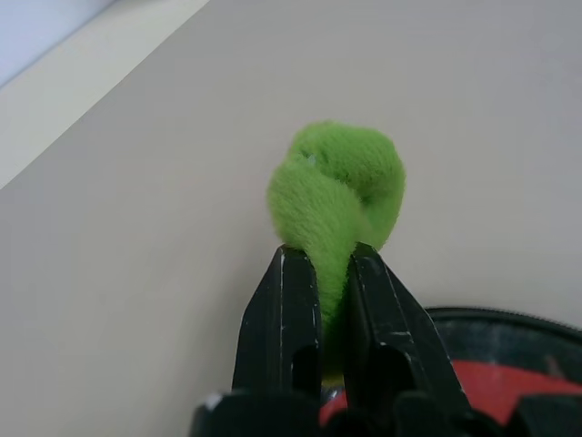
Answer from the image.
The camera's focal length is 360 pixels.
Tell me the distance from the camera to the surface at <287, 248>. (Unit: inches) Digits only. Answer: 3.3
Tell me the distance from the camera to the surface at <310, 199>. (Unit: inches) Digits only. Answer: 3.4
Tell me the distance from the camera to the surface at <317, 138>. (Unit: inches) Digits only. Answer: 3.9
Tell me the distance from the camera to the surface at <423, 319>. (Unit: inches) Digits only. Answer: 2.7
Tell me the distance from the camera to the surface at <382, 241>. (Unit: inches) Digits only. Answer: 4.3
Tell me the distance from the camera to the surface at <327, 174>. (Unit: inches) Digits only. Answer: 3.8
